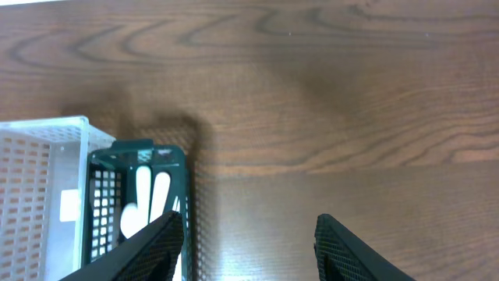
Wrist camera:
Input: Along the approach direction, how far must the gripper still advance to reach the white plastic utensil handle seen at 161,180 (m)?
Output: 0.250 m
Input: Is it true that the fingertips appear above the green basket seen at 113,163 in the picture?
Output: no
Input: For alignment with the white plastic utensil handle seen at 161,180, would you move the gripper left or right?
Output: left
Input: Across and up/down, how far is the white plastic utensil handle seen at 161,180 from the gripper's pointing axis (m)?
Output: left by 0.131 m and down by 0.145 m
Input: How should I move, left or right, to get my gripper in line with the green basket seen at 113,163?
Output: left
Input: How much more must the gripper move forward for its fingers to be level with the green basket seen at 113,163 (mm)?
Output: 233 mm
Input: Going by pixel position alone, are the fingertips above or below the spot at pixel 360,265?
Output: above
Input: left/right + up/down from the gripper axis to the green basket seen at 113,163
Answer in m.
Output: left by 0.188 m and down by 0.105 m
